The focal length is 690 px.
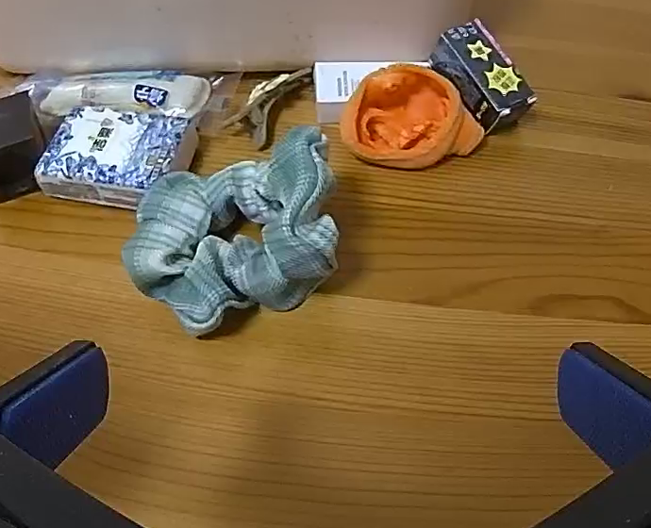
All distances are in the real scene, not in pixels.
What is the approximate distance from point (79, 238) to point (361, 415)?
0.474 feet

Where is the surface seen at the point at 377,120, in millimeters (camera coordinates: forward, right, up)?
(312, 24, 64)

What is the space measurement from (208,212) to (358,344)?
7.7 centimetres

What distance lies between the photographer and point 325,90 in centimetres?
32.7

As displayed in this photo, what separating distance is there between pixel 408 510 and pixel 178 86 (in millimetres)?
220

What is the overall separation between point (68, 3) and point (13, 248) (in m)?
0.12

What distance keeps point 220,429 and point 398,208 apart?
12.3 centimetres

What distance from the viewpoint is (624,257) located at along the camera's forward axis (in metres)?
0.28

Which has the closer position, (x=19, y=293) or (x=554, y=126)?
(x=19, y=293)

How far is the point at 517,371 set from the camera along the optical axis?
9.85 inches

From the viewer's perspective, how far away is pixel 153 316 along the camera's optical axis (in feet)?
0.88

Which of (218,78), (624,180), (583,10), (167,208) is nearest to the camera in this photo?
(167,208)

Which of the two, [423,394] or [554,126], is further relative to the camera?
[554,126]

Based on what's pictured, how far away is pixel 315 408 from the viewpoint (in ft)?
0.80

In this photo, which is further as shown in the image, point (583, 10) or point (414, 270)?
point (583, 10)

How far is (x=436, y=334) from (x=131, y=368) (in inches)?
4.49

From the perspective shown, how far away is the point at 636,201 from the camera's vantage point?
0.986 feet

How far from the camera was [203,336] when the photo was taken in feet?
0.86

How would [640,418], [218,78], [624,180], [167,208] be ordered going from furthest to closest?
[218,78], [624,180], [167,208], [640,418]

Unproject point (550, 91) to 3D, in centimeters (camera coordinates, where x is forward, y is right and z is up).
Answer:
(35.0, 11.8, 8.9)

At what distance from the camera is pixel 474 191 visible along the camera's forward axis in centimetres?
30.7

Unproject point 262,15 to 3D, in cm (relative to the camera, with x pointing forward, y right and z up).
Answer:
(31.7, -3.0, 11.6)

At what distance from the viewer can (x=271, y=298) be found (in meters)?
0.26
